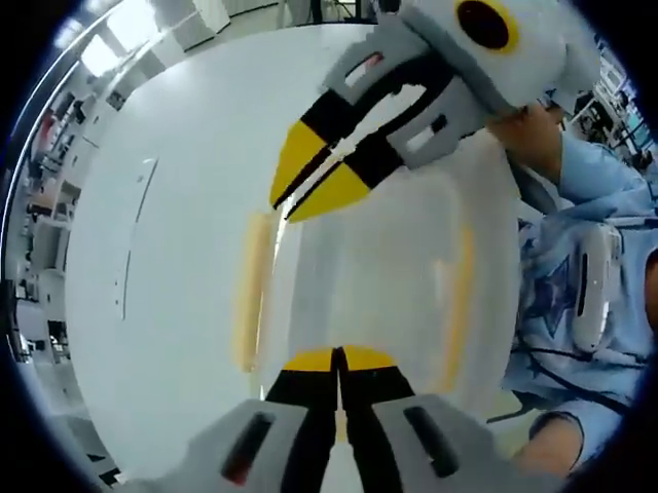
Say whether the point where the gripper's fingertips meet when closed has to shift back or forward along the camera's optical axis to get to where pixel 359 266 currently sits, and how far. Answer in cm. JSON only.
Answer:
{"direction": "forward", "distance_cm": 8.0}

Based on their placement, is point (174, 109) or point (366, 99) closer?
point (366, 99)

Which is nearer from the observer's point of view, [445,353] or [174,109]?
[445,353]

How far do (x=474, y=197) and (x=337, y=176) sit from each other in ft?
0.63

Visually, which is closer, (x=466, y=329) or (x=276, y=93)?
(x=466, y=329)

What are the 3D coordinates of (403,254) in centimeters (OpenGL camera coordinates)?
(6.7, -0.9, -20.3)

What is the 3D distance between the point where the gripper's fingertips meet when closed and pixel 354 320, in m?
0.08

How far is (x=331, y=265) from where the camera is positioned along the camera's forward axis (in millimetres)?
207

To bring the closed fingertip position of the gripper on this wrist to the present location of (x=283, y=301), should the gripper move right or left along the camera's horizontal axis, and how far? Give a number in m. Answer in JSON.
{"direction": "left", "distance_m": 0.048}

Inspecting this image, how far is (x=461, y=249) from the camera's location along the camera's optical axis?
0.648 feet

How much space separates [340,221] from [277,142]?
5.29 inches

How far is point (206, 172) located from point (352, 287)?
242 millimetres

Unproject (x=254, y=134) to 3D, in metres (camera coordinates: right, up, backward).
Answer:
(-0.108, 0.150, -0.252)

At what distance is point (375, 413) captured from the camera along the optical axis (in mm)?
49

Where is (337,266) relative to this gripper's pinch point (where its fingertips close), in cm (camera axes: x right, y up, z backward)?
(0.6, 3.0, -8.2)

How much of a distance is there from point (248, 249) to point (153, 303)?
0.18 metres

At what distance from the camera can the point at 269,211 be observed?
8.87 inches

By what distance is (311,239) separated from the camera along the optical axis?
8.44 inches

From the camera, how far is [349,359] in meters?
0.09

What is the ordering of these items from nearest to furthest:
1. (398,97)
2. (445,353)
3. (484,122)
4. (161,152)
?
(484,122) < (445,353) < (398,97) < (161,152)

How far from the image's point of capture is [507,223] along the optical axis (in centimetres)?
19.7

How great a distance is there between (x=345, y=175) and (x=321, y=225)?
0.12 metres

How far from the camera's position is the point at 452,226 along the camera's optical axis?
203 mm

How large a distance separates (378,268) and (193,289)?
213 mm

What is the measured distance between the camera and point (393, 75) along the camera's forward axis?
3.12 inches

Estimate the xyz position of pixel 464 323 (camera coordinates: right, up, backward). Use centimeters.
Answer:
(13.2, -7.9, -18.2)

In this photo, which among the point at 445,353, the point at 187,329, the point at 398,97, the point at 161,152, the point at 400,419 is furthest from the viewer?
the point at 161,152
